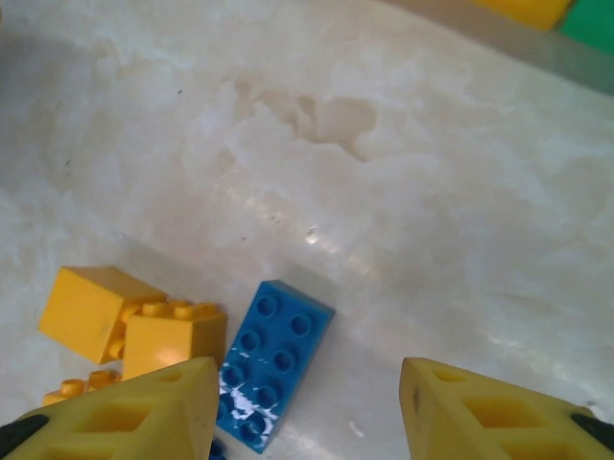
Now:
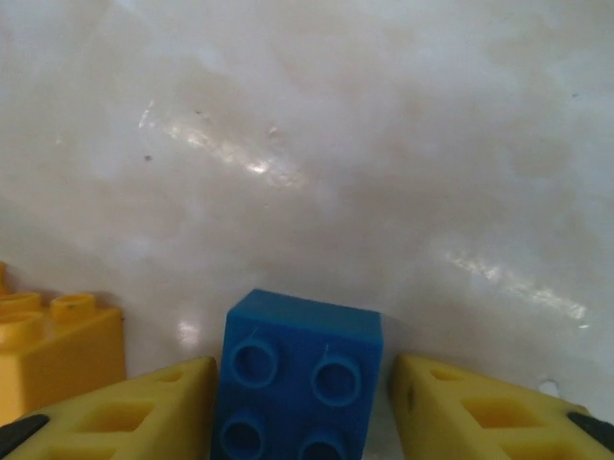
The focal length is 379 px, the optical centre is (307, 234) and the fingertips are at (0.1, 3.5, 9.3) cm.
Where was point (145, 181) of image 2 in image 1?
[241, 250]
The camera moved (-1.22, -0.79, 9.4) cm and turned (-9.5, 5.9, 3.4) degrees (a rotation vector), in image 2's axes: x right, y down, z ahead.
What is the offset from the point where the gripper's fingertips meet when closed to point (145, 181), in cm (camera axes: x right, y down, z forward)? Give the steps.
Match in image 1: (241, 250)
Lens distortion: small
With the camera's turn undone = (241, 250) rotated by (9.5, -5.9, -3.4) degrees = (199, 192)
Shift in x = 199 - 145 = 54 px
Pixels from centre = 199 - 307 = -108 px
Depth = (focal length · move right - pixels from centre · move ahead) / shift = (379 · (-1.22) - (-108) · 9.4) / 54 = (-462.38 - (-1015.2)) / 54 = 552.82 / 54 = 10.2 cm
Right of the camera = (x - centre x) · depth / focal length = (145 - 307) · 10.2 / 379 = -4.4 cm
Down from the camera = (y - centre y) · depth / focal length = (181 - 234) · 10.2 / 379 = -1.4 cm
From the fingertips = (right, down, depth) - fingertips = (-4.4, -1.4, 10.2) - (0.1, 3.5, 9.3) = (-4.5, -4.9, 0.9) cm
Is that point where the fingertips would close? no
